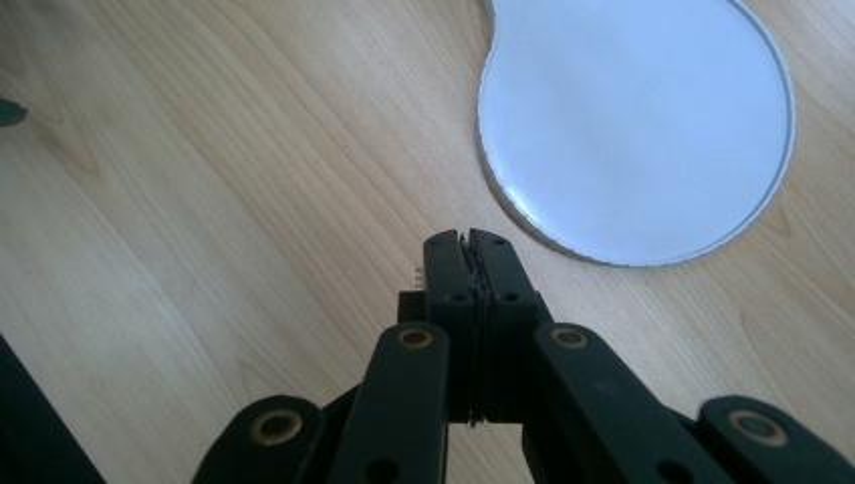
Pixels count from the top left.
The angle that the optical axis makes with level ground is 86 degrees.
